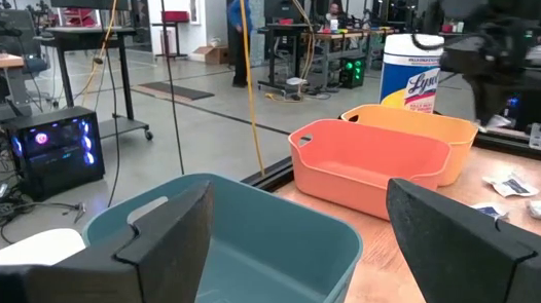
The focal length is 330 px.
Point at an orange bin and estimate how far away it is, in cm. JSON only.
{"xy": [354, 155], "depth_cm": 55.7}
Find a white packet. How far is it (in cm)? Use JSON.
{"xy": [539, 211], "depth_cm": 44.6}
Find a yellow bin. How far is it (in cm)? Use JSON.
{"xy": [453, 129], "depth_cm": 58.2}
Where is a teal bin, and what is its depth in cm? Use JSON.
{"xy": [286, 251], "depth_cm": 31.7}
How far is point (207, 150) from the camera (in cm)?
240.8
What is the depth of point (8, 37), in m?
2.049
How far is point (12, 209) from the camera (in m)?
1.667
